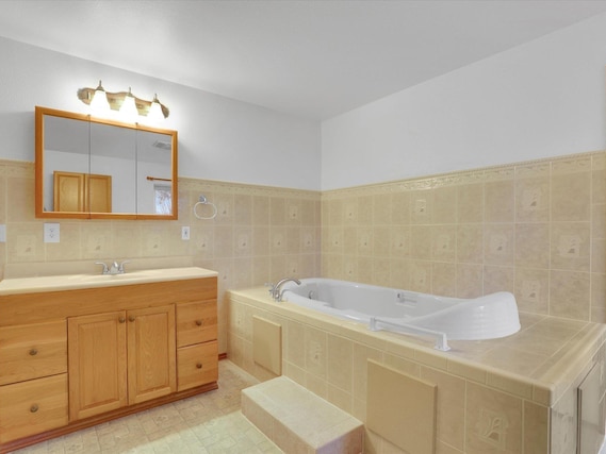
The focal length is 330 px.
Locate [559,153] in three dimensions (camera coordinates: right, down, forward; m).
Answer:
(1.52, -0.44, 1.97)

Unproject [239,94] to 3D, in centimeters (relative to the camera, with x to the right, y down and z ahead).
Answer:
(-55, -115, 283)

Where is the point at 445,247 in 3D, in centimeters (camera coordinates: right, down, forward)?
(107, 15, 248)

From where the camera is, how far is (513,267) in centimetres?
213

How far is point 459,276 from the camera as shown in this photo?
2400 millimetres

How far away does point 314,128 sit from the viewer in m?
3.56

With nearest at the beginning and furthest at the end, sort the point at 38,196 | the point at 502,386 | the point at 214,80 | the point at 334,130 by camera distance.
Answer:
the point at 502,386
the point at 38,196
the point at 214,80
the point at 334,130

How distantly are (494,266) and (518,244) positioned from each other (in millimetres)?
207

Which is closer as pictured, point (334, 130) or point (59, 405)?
point (59, 405)

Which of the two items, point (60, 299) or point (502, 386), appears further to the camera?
point (60, 299)

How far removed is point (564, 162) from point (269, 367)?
7.38 feet

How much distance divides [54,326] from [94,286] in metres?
0.27

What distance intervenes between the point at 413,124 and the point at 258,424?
2.44m

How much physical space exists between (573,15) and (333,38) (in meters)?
1.31

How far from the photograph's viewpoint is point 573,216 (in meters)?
1.92

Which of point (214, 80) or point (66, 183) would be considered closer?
point (66, 183)

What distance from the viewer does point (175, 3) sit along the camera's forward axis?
1.69m

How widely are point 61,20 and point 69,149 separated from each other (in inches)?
29.2

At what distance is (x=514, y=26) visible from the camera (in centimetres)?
191

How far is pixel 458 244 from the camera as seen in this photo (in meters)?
2.41

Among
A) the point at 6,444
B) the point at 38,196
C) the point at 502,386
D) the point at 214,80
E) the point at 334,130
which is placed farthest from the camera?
the point at 334,130

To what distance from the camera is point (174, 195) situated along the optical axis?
99.5 inches

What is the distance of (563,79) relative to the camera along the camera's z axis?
1949 mm
